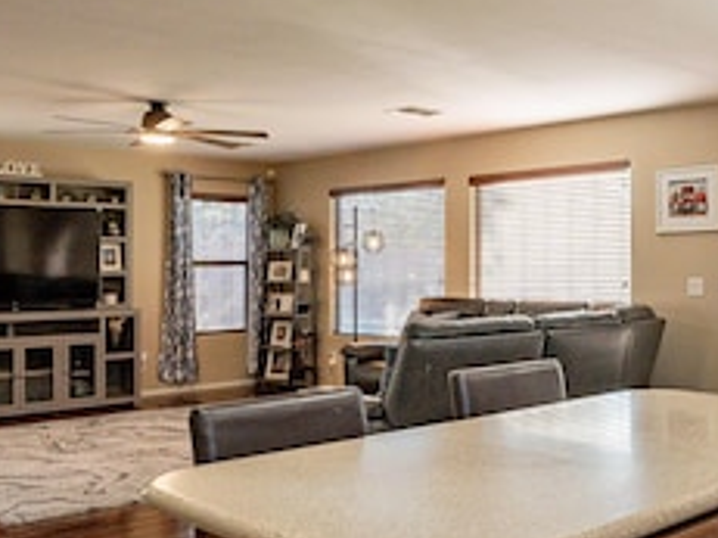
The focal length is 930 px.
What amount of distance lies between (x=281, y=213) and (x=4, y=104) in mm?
3803

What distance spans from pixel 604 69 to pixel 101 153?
5861 millimetres

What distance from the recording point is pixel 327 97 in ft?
22.0

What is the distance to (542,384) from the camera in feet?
9.92

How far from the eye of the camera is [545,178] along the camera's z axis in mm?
7621

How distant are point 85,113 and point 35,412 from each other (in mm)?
2889

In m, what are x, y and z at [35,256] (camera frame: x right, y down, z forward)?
(-2.74, -0.11, 9.40)

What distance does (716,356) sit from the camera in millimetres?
6244

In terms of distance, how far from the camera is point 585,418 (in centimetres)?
252

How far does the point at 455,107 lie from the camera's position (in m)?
6.87

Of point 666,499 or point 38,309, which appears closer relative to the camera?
point 666,499

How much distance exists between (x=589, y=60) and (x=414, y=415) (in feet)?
7.31

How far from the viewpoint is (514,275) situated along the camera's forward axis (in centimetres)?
795

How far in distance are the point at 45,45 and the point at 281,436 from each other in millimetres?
3697

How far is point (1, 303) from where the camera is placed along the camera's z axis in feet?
30.2

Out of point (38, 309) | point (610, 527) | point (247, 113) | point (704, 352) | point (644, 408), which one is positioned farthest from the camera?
point (38, 309)

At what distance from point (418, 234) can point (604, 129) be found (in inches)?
98.7

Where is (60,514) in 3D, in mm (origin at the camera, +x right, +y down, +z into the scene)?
(-1451, 1268, 5364)

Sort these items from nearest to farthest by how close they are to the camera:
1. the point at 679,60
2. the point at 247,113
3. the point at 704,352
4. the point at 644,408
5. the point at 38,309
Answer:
the point at 644,408 → the point at 679,60 → the point at 704,352 → the point at 247,113 → the point at 38,309

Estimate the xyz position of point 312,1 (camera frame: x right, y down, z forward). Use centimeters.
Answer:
(-17, -120, 436)

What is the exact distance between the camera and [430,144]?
28.7ft

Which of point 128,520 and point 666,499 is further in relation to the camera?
point 128,520

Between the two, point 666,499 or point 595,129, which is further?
point 595,129
